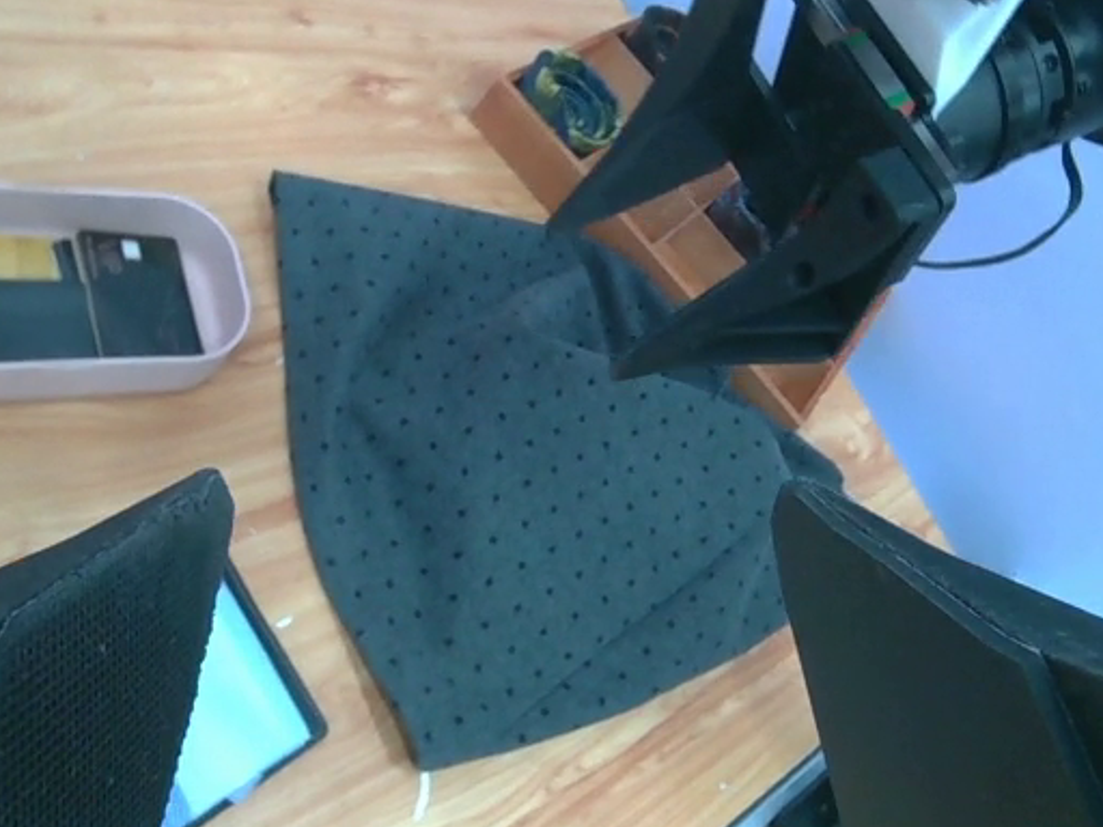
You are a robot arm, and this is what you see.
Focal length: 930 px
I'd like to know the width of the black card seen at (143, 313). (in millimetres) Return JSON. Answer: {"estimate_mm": 49}
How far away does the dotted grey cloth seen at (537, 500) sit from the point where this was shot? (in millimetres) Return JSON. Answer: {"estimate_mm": 531}
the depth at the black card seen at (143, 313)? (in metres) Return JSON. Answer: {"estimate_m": 0.487}
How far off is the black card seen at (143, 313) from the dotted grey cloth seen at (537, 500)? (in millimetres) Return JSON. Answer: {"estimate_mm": 237}
